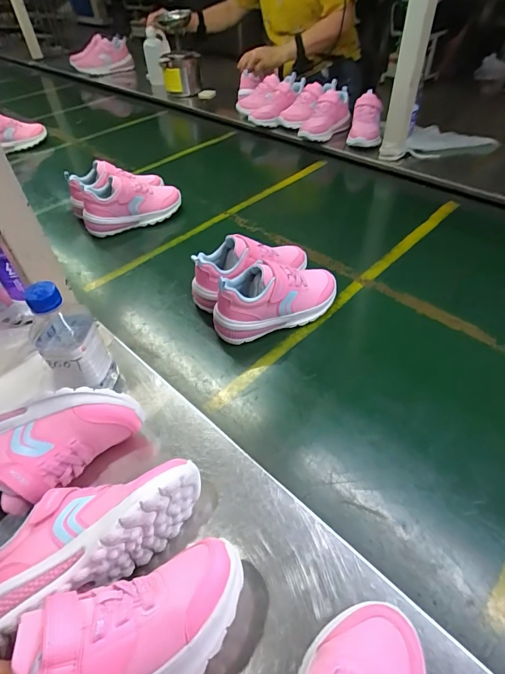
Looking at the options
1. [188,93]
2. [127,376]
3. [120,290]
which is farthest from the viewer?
[188,93]

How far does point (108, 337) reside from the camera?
56.2cm

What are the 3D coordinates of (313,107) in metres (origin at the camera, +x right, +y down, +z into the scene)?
(0.161, -0.603, 1.013)

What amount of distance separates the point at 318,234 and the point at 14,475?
3.836 ft

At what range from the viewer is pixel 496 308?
584mm

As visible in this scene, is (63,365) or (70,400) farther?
(63,365)

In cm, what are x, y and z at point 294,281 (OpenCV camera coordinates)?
(6.1, -8.0, 56.3)

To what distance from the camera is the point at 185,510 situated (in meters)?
0.364

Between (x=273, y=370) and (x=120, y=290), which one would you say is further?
(x=120, y=290)

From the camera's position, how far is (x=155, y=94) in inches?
56.10

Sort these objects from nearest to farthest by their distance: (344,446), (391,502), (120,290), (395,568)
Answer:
(395,568) < (391,502) < (344,446) < (120,290)

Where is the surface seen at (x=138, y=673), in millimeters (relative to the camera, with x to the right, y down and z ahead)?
(-75, 221, 252)

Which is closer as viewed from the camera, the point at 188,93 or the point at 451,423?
the point at 451,423

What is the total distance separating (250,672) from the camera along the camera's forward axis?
0.300 m

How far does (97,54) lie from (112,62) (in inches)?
2.15

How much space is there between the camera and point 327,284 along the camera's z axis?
60.4 cm

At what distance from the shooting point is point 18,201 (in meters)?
0.391

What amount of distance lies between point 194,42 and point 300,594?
5.893ft

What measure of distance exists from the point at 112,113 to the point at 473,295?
60.01 inches

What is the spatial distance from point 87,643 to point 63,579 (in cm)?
6.3

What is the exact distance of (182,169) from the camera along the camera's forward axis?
1219mm

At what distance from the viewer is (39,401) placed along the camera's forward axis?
0.391 meters

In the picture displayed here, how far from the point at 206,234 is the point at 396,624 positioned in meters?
0.700
